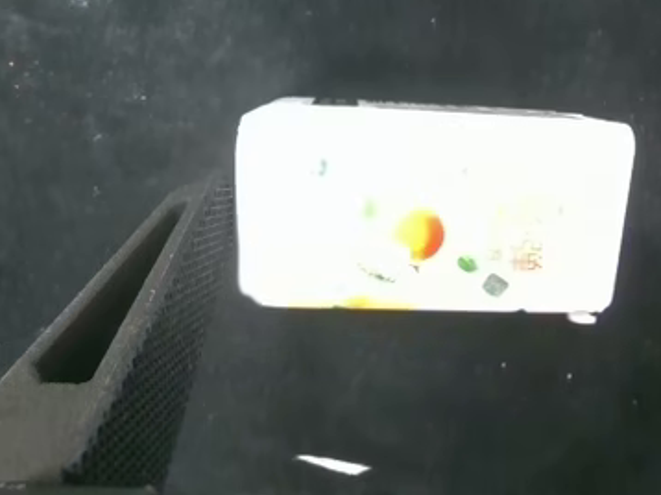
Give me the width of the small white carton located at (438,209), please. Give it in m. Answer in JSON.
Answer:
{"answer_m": 0.042}
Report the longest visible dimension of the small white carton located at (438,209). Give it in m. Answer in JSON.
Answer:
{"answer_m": 0.079}
